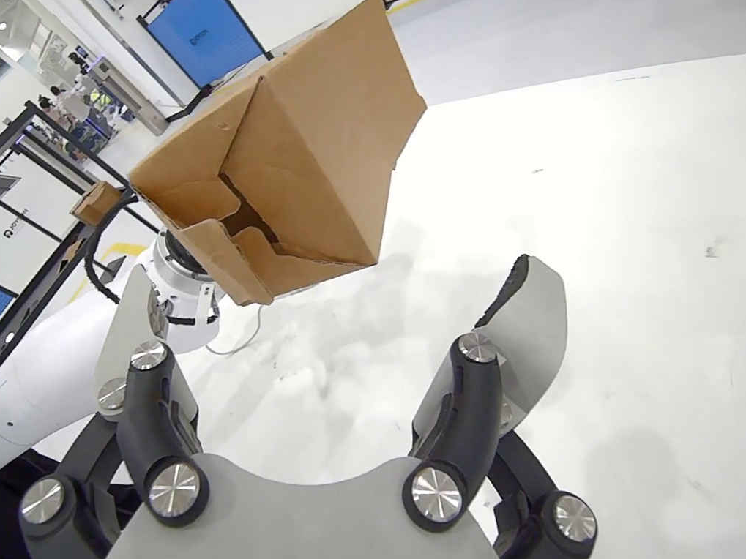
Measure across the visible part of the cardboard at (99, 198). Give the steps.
True size ≈ 16.2 cm
Edges: (80, 219), (112, 185)
Apparent size = √((112 − 80)² + (219 − 185)²) = 47 px
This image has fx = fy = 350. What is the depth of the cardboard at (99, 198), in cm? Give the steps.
Depth = focal length × true size / apparent size = 350 × 16.2 / 47 = 120.6 cm
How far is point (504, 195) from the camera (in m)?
0.362
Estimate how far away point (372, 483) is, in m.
0.060
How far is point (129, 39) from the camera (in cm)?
332.0
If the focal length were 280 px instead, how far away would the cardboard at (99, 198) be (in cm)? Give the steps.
Depth = focal length × true size / apparent size = 280 × 16.2 / 47 = 96.5 cm
